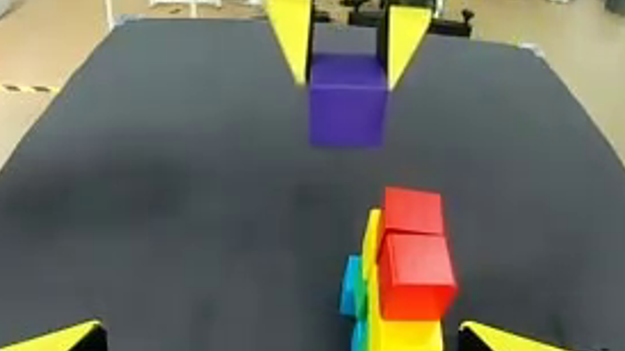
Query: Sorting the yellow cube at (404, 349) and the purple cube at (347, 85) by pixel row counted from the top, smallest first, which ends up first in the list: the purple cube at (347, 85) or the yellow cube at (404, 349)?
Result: the purple cube
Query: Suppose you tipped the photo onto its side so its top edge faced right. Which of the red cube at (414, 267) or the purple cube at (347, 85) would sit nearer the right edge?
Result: the purple cube
